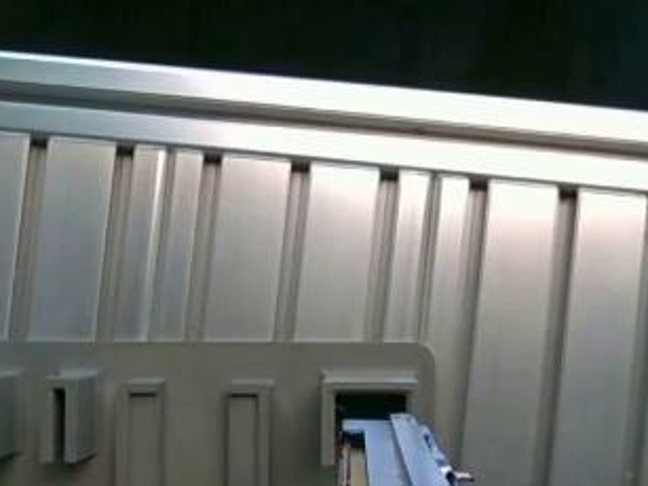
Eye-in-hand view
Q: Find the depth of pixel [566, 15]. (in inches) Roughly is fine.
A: 47
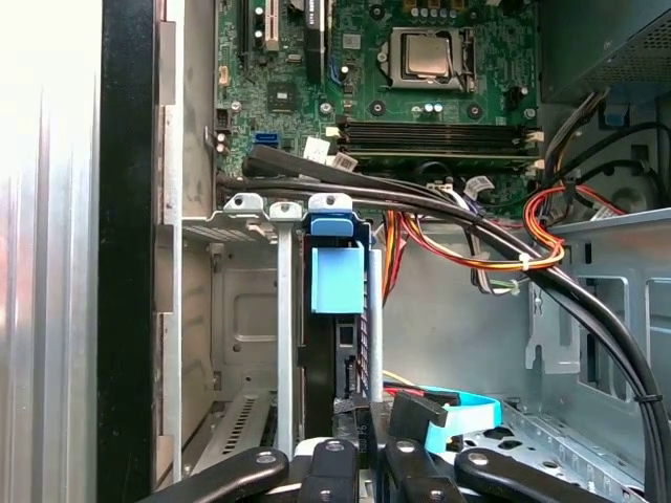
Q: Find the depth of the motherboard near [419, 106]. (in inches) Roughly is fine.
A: 12
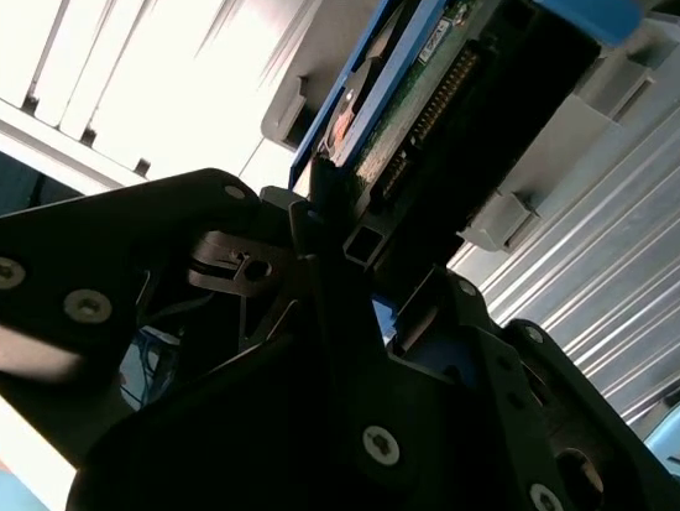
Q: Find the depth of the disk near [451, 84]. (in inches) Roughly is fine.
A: 4
